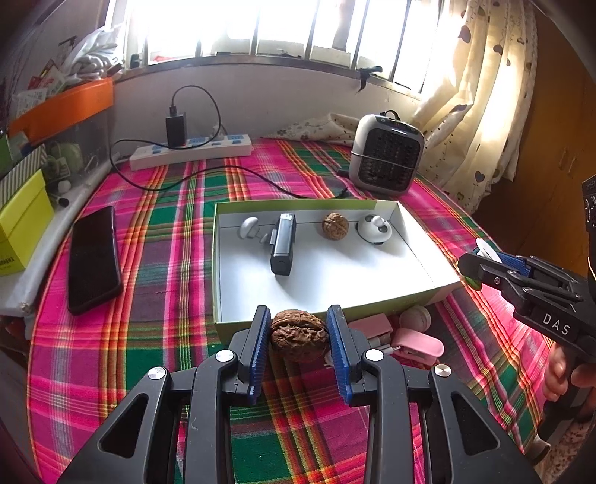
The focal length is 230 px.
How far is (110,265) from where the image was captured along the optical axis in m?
0.181

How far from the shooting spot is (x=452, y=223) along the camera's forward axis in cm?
36.1

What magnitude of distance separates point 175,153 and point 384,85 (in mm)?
603

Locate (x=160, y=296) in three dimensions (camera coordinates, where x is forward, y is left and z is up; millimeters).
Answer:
(183, 127, -40)

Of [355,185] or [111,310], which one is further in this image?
[355,185]

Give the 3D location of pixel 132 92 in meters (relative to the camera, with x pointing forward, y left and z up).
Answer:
(0.347, 0.405, 0.395)

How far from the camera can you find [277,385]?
14.8 cm

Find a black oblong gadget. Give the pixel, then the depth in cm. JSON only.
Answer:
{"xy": [283, 242], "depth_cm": 21.4}

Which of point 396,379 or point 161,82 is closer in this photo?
point 396,379

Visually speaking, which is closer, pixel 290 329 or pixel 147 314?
pixel 290 329

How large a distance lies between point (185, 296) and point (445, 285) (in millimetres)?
247

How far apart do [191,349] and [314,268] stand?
140 mm

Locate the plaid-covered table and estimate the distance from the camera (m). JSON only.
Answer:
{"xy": [143, 335], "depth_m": 0.153}

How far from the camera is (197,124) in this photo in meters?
0.472

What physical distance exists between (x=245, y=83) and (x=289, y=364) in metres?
0.586

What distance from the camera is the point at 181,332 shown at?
164 mm

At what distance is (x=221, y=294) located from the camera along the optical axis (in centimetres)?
19.4

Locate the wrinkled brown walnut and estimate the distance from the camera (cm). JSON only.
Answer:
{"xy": [298, 341], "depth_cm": 9.9}

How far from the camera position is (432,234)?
1.044ft

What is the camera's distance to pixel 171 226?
0.248 m
